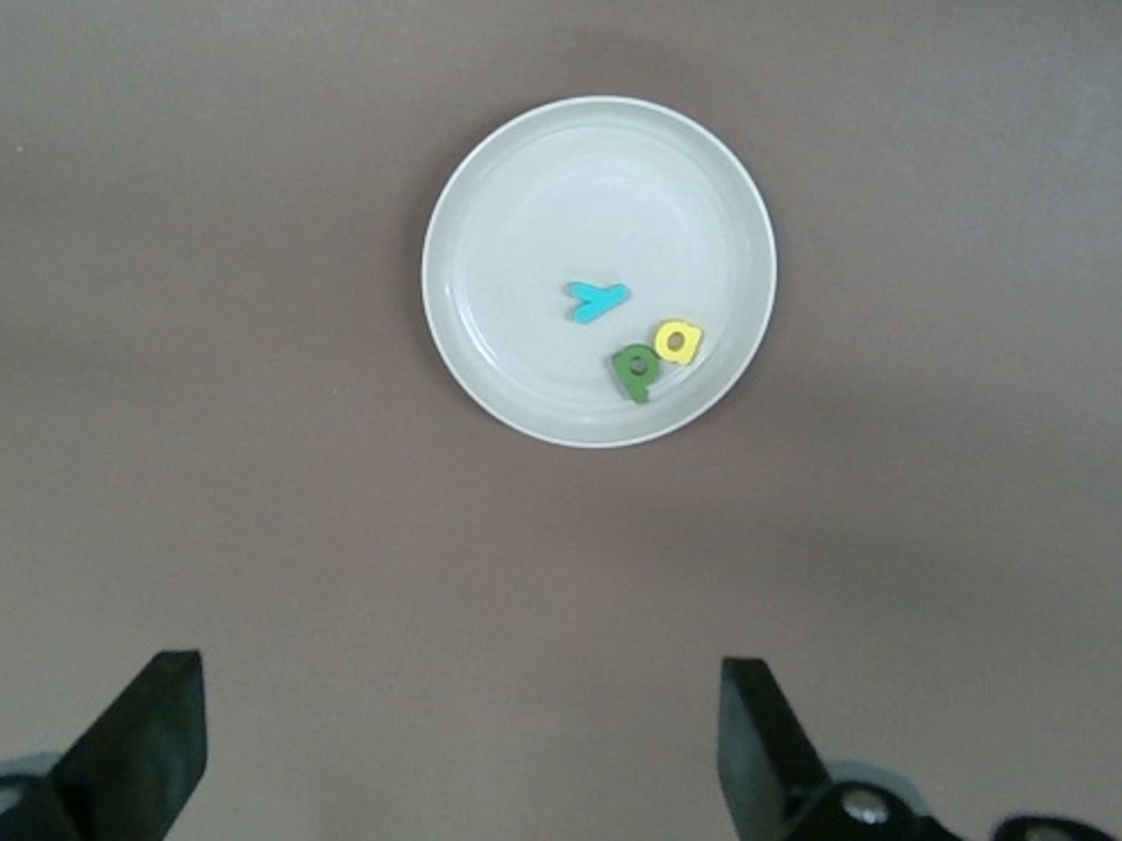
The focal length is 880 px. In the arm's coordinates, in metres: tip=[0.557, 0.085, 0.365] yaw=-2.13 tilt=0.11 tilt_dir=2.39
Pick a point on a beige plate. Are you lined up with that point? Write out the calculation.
Beige plate: pixel (523, 228)
Spot straight below the gripper: (516, 320)
Offset right in the image ≈ 0.004 m
Offset up in the image ≈ 0.053 m
Image right, in the arm's axes = (cos(yaw), sin(yaw)) = (cos(-2.13), sin(-2.13)) = (-0.531, -0.848)
Image up, in the arm's axes = (-sin(yaw), cos(yaw)) = (0.848, -0.531)
Move = offset right × image right + offset up × image up = 0.004 × (-0.531, -0.848) + 0.053 × (0.848, -0.531) = (0.043, -0.032) m
Target = tip + move = (0.557, 0.085) + (0.043, -0.032) = (0.600, 0.053) m
Length of the move = √(0.043² + (-0.032)²) = 0.054 m
Lined up (within 0.02 m)? 0.054 ≥ 0.02, so no
